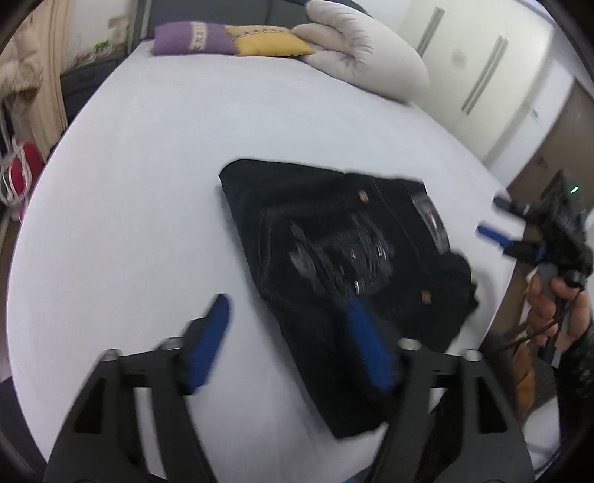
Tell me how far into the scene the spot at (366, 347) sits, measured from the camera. 3.1 inches
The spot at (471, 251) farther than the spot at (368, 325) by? 9.3 inches
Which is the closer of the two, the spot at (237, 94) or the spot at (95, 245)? The spot at (95, 245)
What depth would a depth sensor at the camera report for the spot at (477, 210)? 17.7 inches
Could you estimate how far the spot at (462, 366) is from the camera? 2.1 inches
